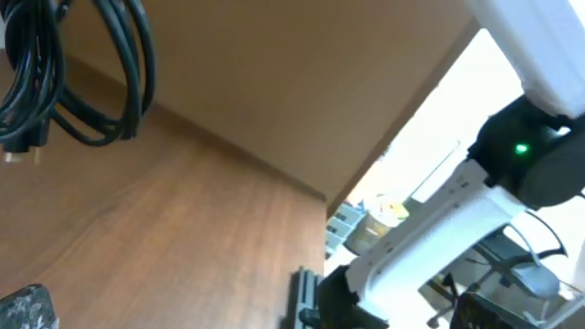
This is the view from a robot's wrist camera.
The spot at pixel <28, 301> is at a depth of 82 mm.
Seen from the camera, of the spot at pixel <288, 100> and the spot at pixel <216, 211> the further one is the spot at pixel <288, 100>.
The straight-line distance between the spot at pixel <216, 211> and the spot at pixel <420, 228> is 427 mm.
